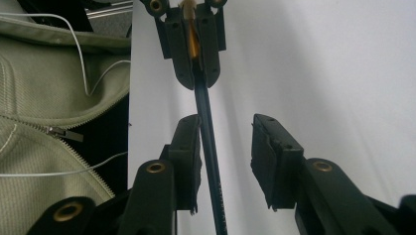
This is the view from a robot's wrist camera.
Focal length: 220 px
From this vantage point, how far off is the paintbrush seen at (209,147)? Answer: 4.3 in
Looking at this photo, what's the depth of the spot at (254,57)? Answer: 8.2 in
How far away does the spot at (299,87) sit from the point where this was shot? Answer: 7.6 in
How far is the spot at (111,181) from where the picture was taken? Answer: 8.6 in
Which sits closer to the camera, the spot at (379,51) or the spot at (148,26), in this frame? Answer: The spot at (379,51)
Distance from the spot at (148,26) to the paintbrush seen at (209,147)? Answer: 7.4 in
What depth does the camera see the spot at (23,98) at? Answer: 7.5 in
